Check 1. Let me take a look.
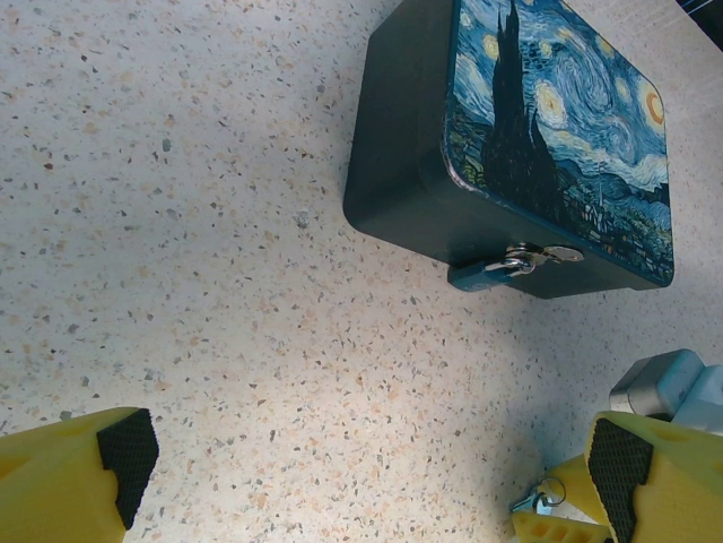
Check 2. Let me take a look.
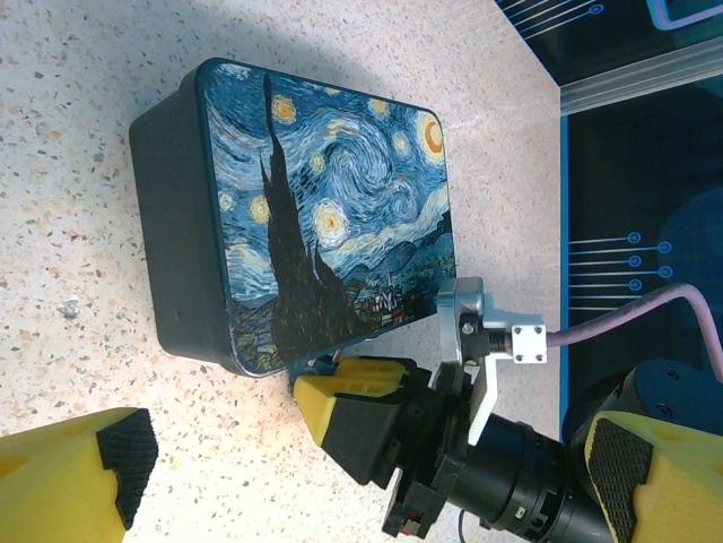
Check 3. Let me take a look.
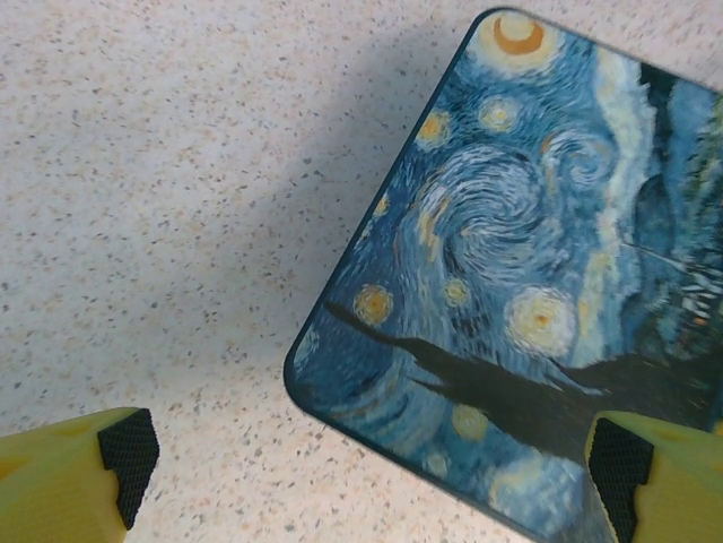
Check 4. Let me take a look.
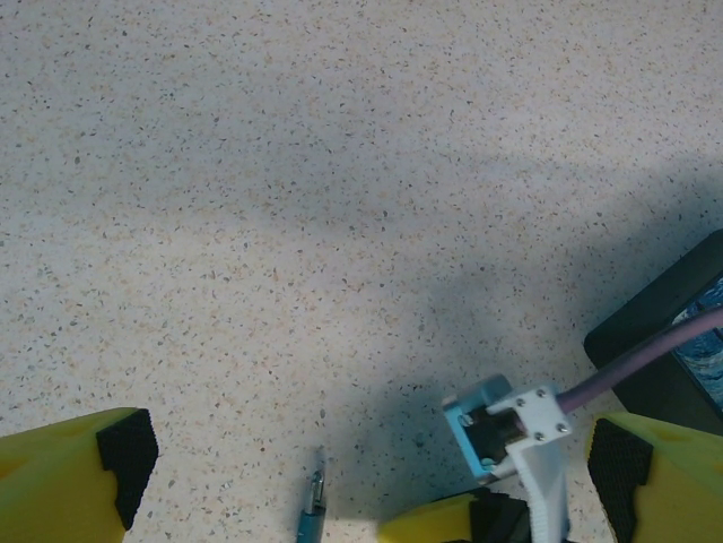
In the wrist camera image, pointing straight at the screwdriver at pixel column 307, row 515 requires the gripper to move down.
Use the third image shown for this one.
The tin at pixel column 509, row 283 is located three inches from the end effector's fingertips.
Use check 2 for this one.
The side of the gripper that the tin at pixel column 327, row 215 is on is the left.
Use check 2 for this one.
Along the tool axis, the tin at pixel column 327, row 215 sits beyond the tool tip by five inches.
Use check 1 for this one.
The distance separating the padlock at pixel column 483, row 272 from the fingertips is six inches.
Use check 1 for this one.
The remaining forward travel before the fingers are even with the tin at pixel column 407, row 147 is four inches.
